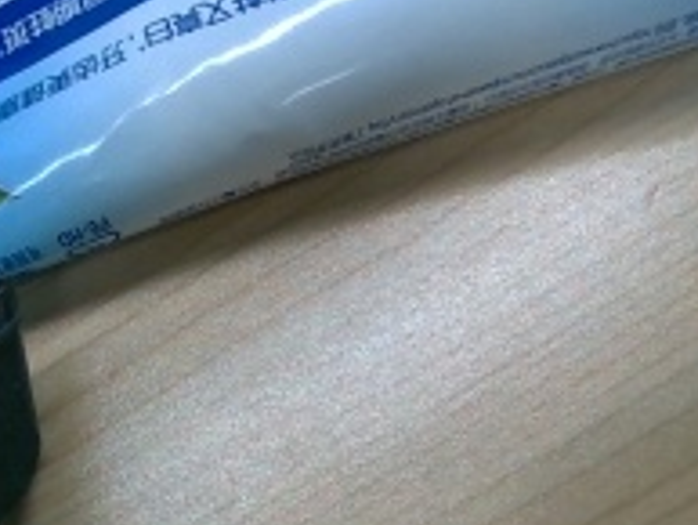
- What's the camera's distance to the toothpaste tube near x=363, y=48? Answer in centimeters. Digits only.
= 9.6
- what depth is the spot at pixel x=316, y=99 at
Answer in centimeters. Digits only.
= 9.7
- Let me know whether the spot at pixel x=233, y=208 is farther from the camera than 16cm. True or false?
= false
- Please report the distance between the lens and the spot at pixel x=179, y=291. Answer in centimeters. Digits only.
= 10.5
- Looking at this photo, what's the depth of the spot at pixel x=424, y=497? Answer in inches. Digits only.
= 3.7
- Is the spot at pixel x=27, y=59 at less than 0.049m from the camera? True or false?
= false
